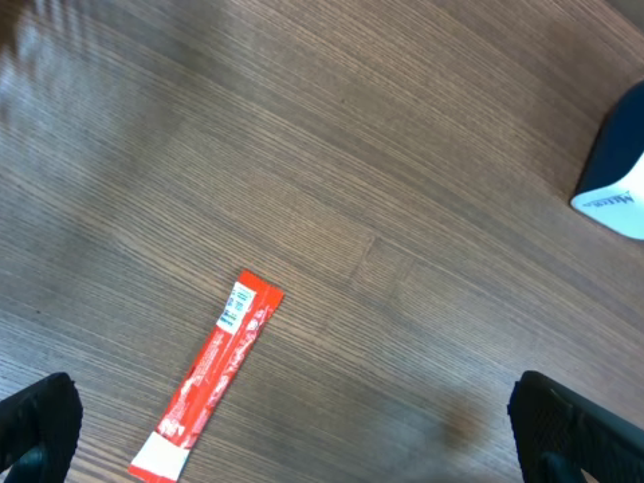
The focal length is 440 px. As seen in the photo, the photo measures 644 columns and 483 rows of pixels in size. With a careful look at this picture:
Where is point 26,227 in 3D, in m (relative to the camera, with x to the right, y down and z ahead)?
(-0.193, -0.009, 0.272)

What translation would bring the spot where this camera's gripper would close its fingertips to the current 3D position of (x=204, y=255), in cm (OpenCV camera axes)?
(-7.6, -2.4, 20.8)

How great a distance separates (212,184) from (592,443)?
271 mm

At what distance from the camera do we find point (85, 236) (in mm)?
282

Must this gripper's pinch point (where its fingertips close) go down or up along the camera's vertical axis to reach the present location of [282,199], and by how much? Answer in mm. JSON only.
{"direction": "up", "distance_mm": 65}

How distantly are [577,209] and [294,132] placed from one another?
0.256m

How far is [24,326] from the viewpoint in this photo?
0.891ft

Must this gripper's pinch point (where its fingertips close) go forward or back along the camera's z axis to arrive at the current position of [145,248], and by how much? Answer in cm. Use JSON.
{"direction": "forward", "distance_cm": 19.7}

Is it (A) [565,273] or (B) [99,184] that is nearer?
(B) [99,184]

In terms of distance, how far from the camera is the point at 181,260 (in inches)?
11.75

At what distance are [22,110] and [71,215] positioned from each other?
74 mm

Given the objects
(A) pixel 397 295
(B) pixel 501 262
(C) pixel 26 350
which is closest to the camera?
(C) pixel 26 350

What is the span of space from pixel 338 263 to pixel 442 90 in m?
0.162

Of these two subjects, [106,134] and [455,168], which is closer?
[106,134]

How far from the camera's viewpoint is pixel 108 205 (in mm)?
285

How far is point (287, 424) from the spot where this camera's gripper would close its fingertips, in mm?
247

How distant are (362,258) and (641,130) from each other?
22.8 cm

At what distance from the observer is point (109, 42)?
0.938 feet

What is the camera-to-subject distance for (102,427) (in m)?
0.284

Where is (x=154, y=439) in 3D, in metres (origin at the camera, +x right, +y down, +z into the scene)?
(-0.115, 0.136, 0.291)

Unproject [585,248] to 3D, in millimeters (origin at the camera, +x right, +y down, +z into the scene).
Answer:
(230, 6, 391)

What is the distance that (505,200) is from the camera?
0.369 metres

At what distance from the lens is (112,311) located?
286 millimetres

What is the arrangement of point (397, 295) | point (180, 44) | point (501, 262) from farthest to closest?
point (501, 262) → point (397, 295) → point (180, 44)

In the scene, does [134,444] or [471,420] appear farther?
[471,420]

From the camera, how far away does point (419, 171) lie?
1.141 ft

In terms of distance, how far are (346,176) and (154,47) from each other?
0.163m
